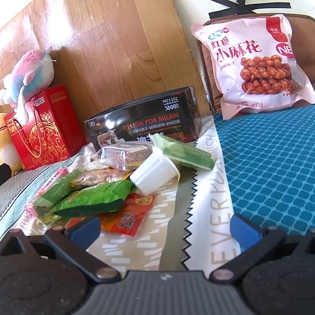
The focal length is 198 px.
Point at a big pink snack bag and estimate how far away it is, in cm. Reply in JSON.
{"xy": [254, 64], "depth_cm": 29.7}
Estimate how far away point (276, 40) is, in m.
0.286
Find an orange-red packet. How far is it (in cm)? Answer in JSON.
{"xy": [133, 216], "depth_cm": 17.9}
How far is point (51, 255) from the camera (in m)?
0.073
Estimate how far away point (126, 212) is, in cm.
18.4
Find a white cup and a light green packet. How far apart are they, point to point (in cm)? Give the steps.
White cup: at (155, 173), depth: about 20.7 cm
Light green packet: at (185, 155), depth: about 20.5 cm
Offset across the image: about 3.7 cm
Depth offset = 20.7 - 20.5 = 0.2 cm
Straight-line distance = sqrt(offset across the image^2 + depth offset^2) = sqrt(3.7^2 + 0.2^2) = 3.7 cm
